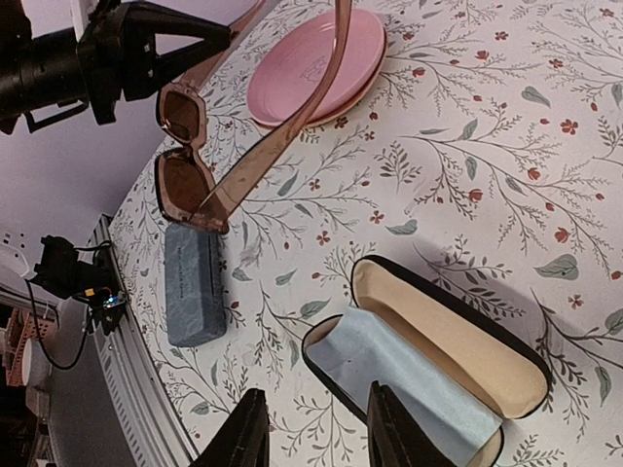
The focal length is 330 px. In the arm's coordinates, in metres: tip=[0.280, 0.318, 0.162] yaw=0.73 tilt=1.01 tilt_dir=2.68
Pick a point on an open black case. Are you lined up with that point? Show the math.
Open black case: at (441, 366)
Where the gripper would land if lowered straight down: (422, 385)
Offset right in the picture ≈ 0.014 m
Offset up in the picture ≈ 0.011 m
Picture right, in the arm's axes = (cos(yaw), sin(yaw)) = (cos(0.73), sin(0.73)) = (0.745, 0.667)
Picture up, in the arm's axes = (-sin(yaw), cos(yaw)) = (-0.667, 0.745)
Move = offset right × picture right + offset up × picture up = 0.014 × (0.745, 0.667) + 0.011 × (-0.667, 0.745) = (0.003, 0.018) m
New position = tip + move = (0.280, 0.318) + (0.003, 0.018) = (0.283, 0.336) m
Distance to move = √(0.003² + 0.018²) = 0.018 m
Lined up (within 0.02 m)? 0.018 < 0.02, so yes
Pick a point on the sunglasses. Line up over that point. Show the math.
Sunglasses: at (186, 146)
Where the gripper would land if lowered straight down: (422, 385)
Offset right in the picture ≈ -0.093 m
Offset up in the picture ≈ 0.146 m
Picture right, in the arm's axes = (cos(yaw), sin(yaw)) = (cos(0.73), sin(0.73)) = (0.745, 0.667)
Picture up, in the arm's axes = (-sin(yaw), cos(yaw)) = (-0.667, 0.745)
Move = offset right × picture right + offset up × picture up = -0.093 × (0.745, 0.667) + 0.146 × (-0.667, 0.745) = (-0.167, 0.047) m
New position = tip + move = (0.280, 0.318) + (-0.167, 0.047) = (0.113, 0.365) m
Distance to move = √((-0.167)² + 0.047²) = 0.173 m
Already lined up (within 0.02 m)? 0.173 ≥ 0.02, so no
